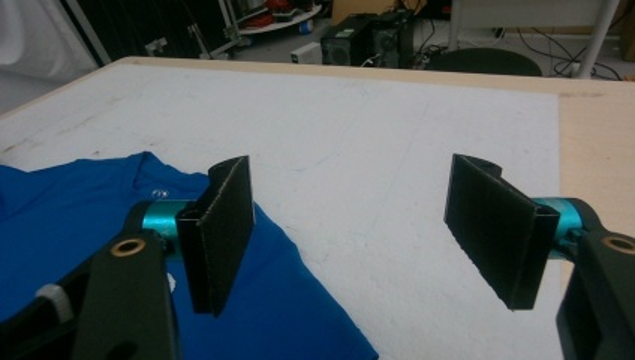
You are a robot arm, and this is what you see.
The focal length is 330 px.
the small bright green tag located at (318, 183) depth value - Small bright green tag not found.
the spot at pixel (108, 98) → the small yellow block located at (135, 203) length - Not in view.
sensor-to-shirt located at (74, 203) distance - 33 centimeters.
